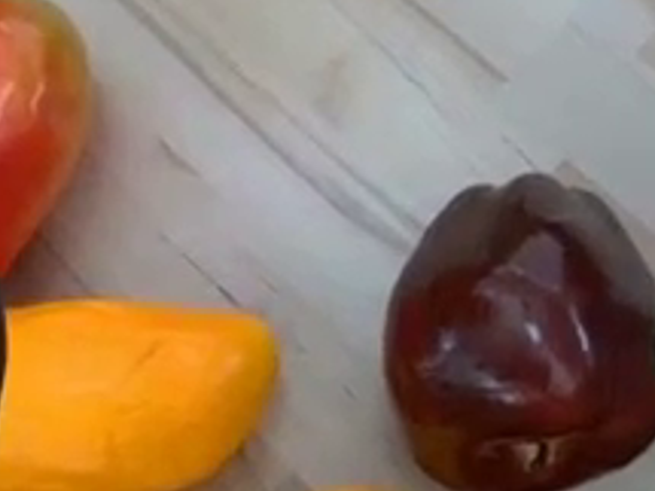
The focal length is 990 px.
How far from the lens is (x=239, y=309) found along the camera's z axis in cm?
32.2

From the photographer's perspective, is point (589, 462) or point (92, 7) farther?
point (92, 7)

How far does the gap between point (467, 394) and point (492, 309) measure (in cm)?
2.2

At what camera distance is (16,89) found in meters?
0.286

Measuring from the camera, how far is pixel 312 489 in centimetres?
30.8

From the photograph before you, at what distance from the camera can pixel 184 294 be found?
12.76 inches

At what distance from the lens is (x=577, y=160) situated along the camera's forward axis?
1.080 feet

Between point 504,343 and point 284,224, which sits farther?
point 284,224

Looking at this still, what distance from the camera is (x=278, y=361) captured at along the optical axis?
12.51 inches

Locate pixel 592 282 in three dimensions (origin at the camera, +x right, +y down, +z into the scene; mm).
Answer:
(64, 8, 252)

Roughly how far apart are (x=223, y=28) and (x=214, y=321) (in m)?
0.115

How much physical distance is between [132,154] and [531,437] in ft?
0.537

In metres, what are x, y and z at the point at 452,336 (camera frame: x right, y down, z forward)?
(0.030, 0.022, 0.255)

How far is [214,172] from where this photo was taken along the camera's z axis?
1.094ft

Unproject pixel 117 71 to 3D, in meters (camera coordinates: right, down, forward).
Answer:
(-0.075, -0.062, 0.344)

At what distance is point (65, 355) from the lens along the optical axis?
0.271 meters

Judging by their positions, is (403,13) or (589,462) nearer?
(589,462)

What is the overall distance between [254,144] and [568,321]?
5.18 inches

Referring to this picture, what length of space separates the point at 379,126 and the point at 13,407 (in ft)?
0.486

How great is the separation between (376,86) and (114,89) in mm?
91

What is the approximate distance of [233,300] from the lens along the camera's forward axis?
0.323m
